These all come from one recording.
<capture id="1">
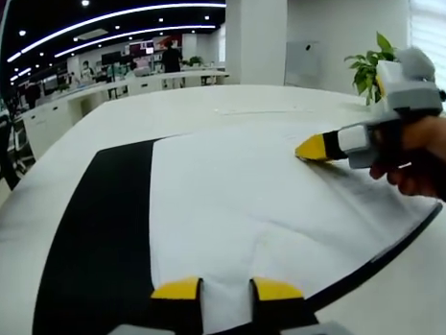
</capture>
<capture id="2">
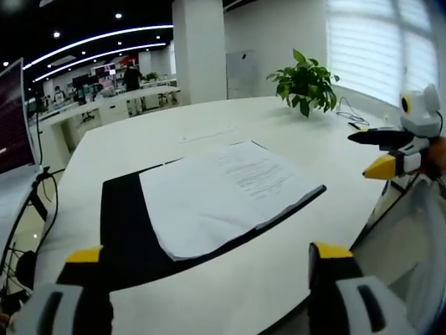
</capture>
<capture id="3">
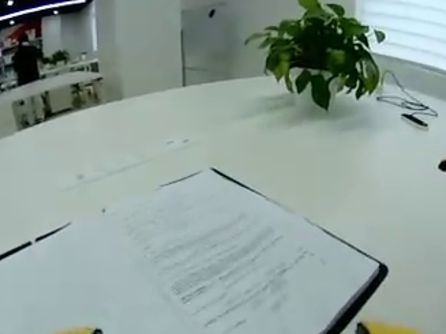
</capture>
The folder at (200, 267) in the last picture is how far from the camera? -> 27 cm.
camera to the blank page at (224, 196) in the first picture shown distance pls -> 19 cm.
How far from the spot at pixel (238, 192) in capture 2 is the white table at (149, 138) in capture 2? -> 47 cm.
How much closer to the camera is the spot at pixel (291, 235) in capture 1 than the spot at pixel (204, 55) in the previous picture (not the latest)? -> 236 cm.
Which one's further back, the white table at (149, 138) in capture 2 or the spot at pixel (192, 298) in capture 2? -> The white table at (149, 138) in capture 2.
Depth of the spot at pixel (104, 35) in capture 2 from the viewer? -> 291 cm.
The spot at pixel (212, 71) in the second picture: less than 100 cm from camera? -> No.
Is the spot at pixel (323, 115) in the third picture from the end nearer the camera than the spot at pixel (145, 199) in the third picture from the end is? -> No.
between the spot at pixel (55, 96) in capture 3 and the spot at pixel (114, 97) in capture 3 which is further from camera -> The spot at pixel (55, 96) in capture 3.
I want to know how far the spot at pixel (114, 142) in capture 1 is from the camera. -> 34 cm.
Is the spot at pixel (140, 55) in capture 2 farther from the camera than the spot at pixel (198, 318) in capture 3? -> Yes.
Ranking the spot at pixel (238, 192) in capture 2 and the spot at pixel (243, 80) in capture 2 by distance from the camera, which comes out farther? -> The spot at pixel (243, 80) in capture 2.
